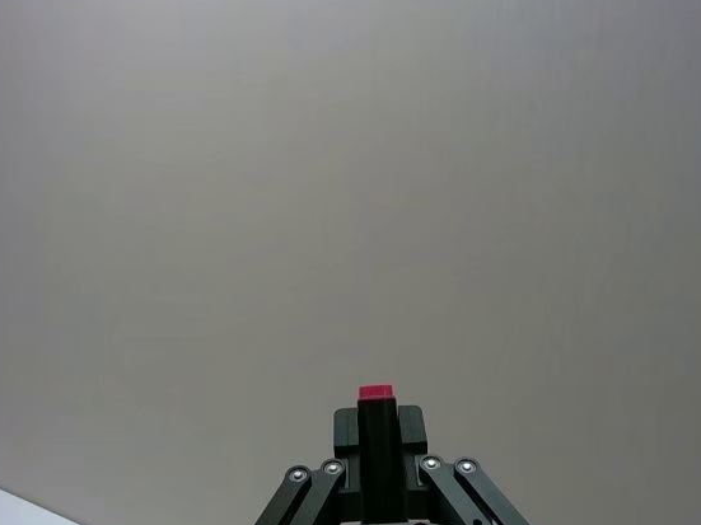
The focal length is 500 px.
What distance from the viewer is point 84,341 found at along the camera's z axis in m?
0.544

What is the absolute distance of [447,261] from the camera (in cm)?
36.7

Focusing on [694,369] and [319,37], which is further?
[319,37]

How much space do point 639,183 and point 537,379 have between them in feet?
0.474

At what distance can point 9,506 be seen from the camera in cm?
57.1

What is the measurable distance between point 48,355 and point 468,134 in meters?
0.516

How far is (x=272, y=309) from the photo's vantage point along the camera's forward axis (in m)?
0.439

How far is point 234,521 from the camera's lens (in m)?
0.468

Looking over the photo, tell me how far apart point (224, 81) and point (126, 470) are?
40.7cm

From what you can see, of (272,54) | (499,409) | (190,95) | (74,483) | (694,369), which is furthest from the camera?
(74,483)

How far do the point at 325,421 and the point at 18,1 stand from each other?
565mm

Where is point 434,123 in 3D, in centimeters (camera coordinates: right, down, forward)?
(6.2, -10.2, 36.8)

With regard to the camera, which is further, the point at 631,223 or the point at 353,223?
the point at 353,223

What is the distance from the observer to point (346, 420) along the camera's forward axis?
0.150m

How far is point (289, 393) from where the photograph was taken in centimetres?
43.5

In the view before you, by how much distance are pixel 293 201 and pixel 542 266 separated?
20.6cm

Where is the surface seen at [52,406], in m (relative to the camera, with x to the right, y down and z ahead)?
(-0.338, 0.164, 0.573)

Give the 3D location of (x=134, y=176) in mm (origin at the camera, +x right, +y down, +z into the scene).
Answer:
(-214, -85, 502)

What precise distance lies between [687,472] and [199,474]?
16.10 inches

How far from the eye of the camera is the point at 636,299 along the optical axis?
0.311m

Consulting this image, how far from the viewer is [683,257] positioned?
0.979ft

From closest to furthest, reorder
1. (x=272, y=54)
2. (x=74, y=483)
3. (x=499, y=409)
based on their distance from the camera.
(x=499, y=409), (x=272, y=54), (x=74, y=483)

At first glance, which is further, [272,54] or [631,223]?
[272,54]
